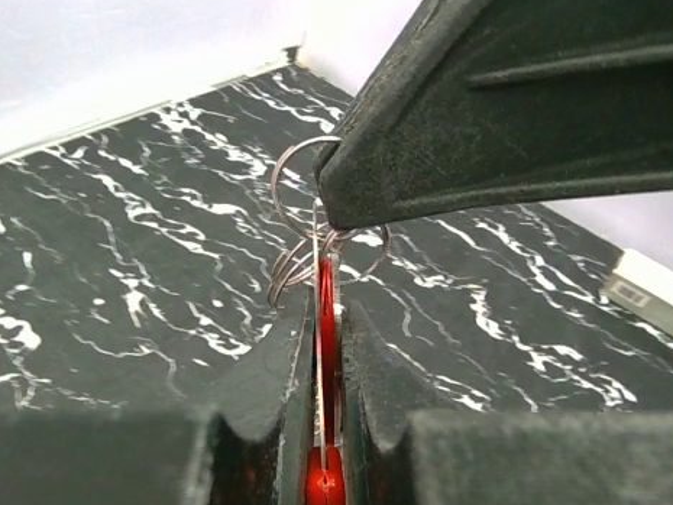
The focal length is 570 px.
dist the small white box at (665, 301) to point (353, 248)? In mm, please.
roughly 313 mm
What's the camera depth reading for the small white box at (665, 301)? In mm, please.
roughly 558 mm
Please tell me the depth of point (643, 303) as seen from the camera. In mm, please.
roughly 571 mm
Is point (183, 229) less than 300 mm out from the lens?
nope
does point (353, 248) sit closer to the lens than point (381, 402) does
nope
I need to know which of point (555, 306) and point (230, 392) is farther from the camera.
point (555, 306)
